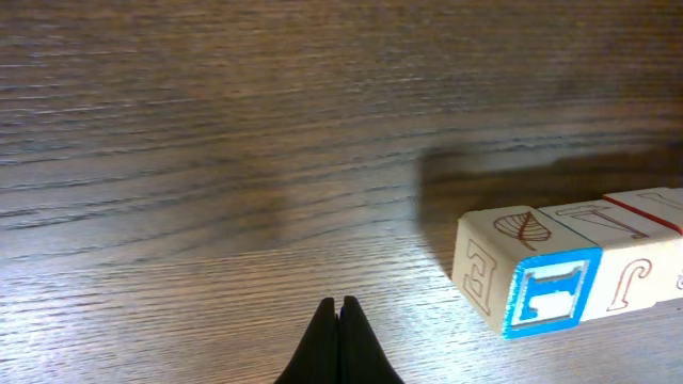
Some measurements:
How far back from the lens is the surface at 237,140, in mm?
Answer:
98 mm
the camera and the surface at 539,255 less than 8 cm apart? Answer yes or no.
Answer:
No
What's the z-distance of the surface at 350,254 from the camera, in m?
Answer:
0.120 m
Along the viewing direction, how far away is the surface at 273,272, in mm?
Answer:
116 mm
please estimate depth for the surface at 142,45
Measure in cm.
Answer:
8.5 cm
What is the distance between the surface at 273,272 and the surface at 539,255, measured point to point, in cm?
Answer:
8.2 cm
